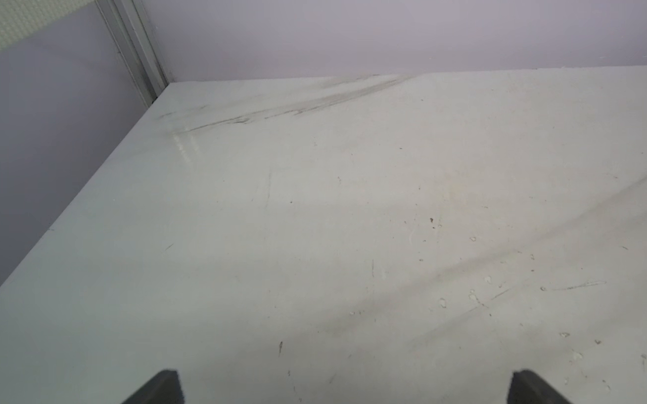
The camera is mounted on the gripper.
Input: I want the depth gap: how far behind the spot at pixel <428, 330> is the spot at pixel <81, 296>? Roughly is fine. Reply in plain English.
Output: Around 2 inches deeper.
Input: Ranking the spot at pixel <69, 220> and the spot at pixel <164, 90> by distance from the camera, which comes out farther? Reply in plain English.
Output: The spot at pixel <164, 90> is more distant.
Input: What distance is the spot at pixel <525, 75> from the camera at? Roughly is fine. Reply in plain English.
Output: I'd say 14 inches.
Input: Say which is nearer to the lens: the spot at pixel <380, 190> or the spot at pixel <367, 35>. Reply in plain English.
Output: The spot at pixel <380, 190> is closer.
Input: What's the 3D distance the spot at pixel <380, 190> to the spot at pixel <428, 330>? Roughly is fine. Reply in plain English.
Output: Around 4 inches, point to point.
Input: How far do you reckon the spot at pixel <164, 90> is from the spot at pixel <525, 75>? Roughly is fine. Reply in plain English.
Output: Looks like 17 inches.
Input: The spot at pixel <69, 220> from the spot at pixel <81, 296>, distance? Roughly is fine. Reply in plain English.
Output: Around 3 inches, point to point.
